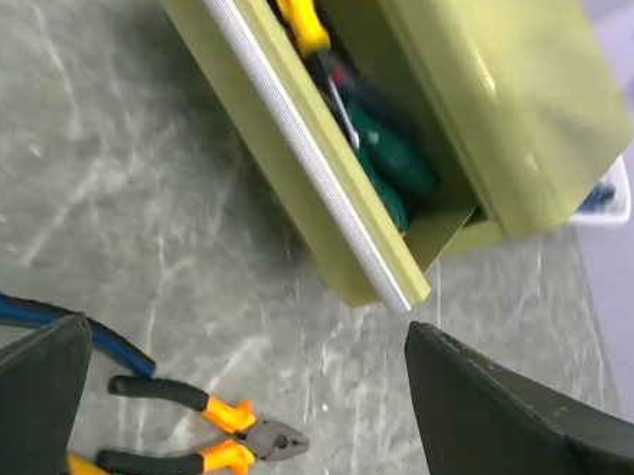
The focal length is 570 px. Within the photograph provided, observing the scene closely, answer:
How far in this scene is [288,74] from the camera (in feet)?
0.861

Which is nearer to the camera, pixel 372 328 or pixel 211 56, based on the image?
pixel 211 56

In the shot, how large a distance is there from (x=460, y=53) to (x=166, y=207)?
0.633ft

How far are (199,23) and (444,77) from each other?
0.133 metres

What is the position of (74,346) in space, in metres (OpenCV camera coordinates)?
(-0.060, 0.027, 0.133)

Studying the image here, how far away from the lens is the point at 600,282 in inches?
34.00

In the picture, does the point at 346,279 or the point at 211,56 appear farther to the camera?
the point at 346,279

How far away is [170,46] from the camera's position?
1.292ft

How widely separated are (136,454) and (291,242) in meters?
0.194

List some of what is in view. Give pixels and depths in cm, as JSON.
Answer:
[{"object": "tabletop", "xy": [26, 133], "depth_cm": 30.1}]

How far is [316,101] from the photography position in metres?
0.269

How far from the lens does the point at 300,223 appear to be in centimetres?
32.1

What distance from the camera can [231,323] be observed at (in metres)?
0.366

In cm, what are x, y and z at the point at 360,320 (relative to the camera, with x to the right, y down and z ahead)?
(3.5, 6.7, 46.0)

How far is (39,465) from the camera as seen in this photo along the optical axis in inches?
4.38

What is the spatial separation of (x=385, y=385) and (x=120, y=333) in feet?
0.772

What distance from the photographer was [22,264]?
280 mm
